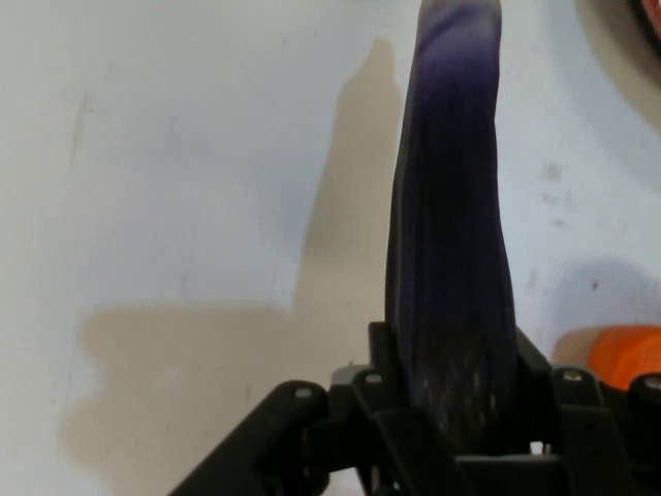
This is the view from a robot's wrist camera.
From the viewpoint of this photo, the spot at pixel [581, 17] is 321 millimeters away.
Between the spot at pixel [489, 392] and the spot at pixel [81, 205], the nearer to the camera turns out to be the spot at pixel [489, 392].
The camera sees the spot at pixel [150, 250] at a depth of 315 millimeters.
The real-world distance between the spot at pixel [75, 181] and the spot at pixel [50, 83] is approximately 52 millimeters.
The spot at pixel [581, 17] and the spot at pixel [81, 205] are 271 millimeters apart.
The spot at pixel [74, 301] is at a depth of 313 millimeters.
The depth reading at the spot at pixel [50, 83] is 320 millimeters.
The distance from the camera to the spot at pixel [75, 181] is 317 millimeters.
